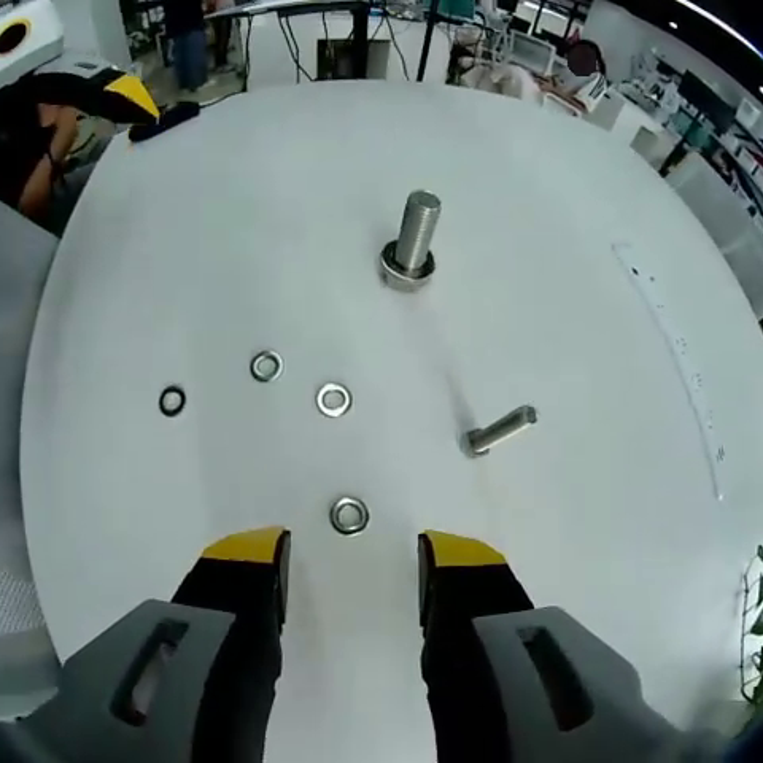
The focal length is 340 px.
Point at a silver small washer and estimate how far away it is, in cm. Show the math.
Pixel: (342, 507)
Endpoints: (329, 516), (369, 516)
Apparent size = 369 − 329 = 40 px
True size ≈ 2.0 cm
Distance from the camera = focal length × true size / apparent size = 340 × 2.0 / 40 = 17.0 cm
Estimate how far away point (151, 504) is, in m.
0.154
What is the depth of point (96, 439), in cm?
16.6
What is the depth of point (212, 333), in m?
0.193
